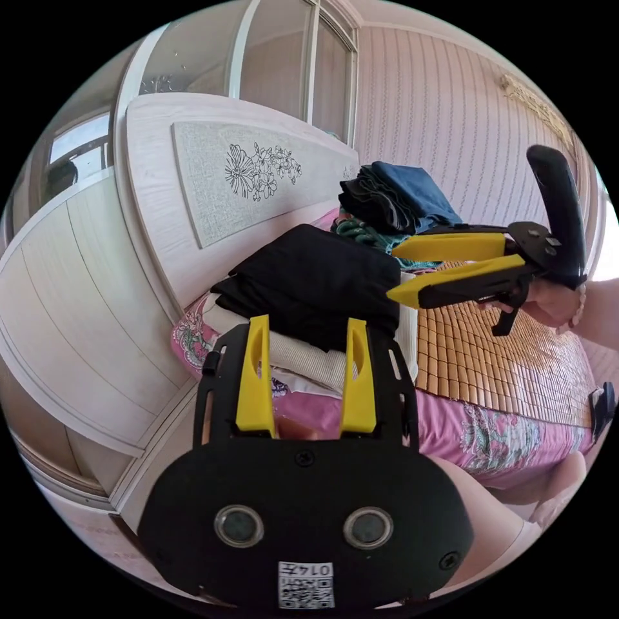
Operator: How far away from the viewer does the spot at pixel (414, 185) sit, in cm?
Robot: Maybe 44.4 cm.
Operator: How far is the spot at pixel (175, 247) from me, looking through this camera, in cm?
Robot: Somewhere near 41.1 cm.
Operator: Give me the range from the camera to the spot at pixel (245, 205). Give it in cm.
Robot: 57.9 cm.
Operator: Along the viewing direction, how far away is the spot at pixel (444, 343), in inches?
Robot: About 16.1 in.
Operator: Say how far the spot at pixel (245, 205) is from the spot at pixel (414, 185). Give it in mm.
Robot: roughly 596 mm
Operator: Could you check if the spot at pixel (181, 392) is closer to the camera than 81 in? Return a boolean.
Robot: True
